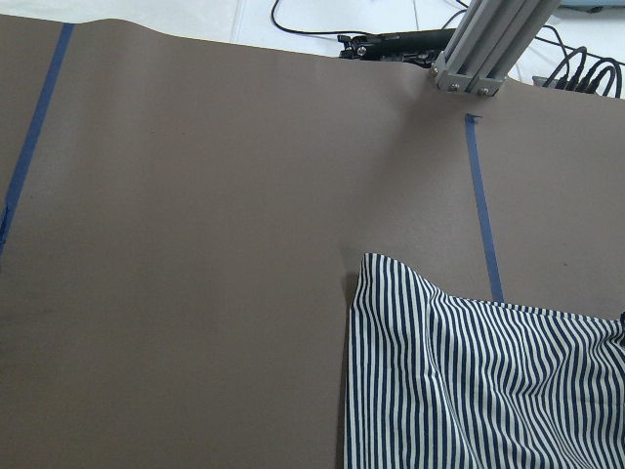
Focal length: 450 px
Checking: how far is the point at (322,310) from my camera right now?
35.8 cm

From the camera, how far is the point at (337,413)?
32.8 cm

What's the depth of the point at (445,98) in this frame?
47.3 cm

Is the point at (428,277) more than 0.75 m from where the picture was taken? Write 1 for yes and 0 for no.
0

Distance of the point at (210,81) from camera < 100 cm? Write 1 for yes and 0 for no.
1

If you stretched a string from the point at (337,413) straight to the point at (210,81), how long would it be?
31.6 cm

